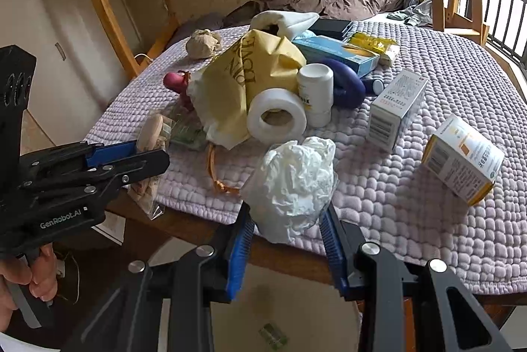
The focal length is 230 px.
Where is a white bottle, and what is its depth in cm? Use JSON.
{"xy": [316, 88], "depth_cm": 17.8}
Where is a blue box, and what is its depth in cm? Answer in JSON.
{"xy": [336, 54], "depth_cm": 21.7}
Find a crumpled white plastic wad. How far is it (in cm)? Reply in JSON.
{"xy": [295, 185], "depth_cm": 9.2}
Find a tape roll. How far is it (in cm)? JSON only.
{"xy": [276, 119], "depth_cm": 20.4}
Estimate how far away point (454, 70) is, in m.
0.244
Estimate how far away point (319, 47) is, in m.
0.227
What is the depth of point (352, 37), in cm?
28.4
